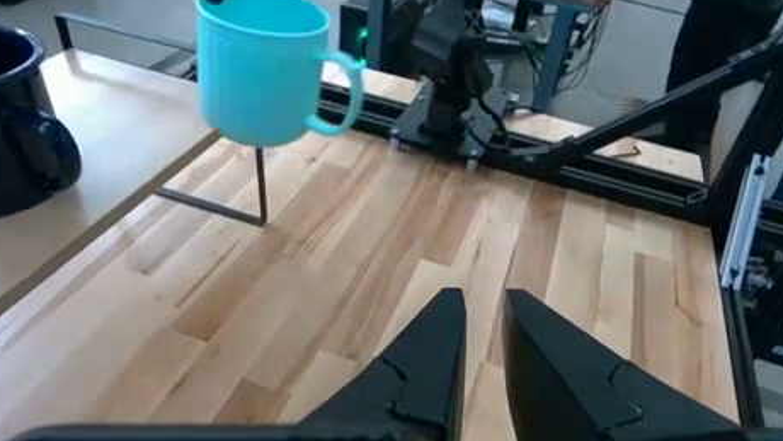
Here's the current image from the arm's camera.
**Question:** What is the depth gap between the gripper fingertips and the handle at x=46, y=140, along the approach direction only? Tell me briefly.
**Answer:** The axial distance from the jaws to the handle at x=46, y=140 is 21.8 cm.

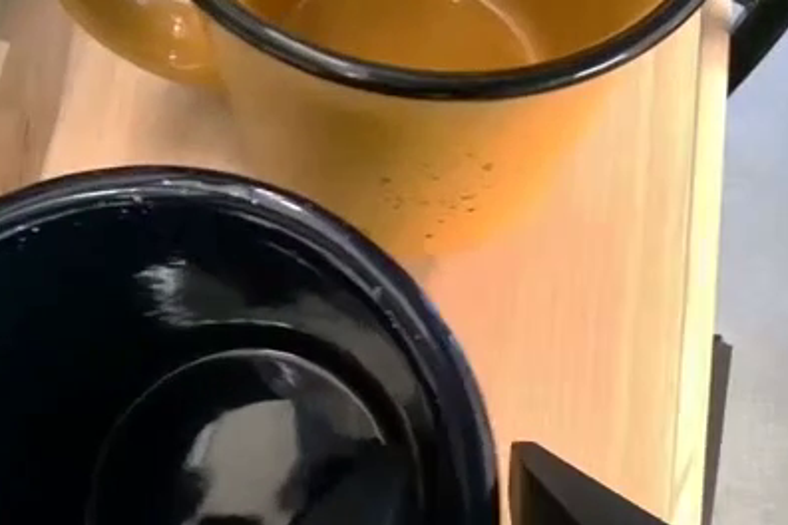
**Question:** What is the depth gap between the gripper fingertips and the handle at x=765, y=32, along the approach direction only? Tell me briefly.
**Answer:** The axial distance from the jaws to the handle at x=765, y=32 is 32.5 cm.

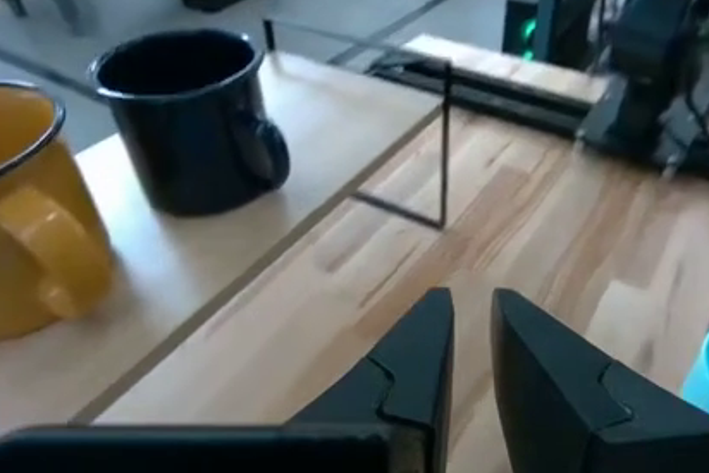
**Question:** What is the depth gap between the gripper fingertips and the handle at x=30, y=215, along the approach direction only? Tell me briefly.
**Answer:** The axial distance from the jaws to the handle at x=30, y=215 is 13.3 cm.

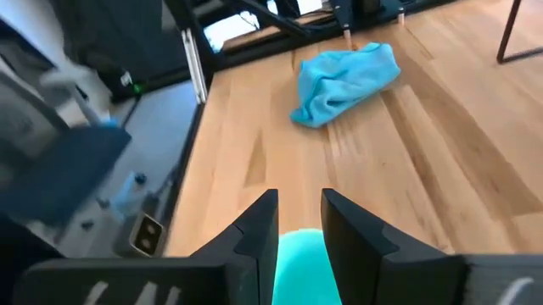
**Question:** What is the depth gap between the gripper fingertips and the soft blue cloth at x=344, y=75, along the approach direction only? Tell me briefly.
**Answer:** The axial distance from the jaws to the soft blue cloth at x=344, y=75 is 34.8 cm.

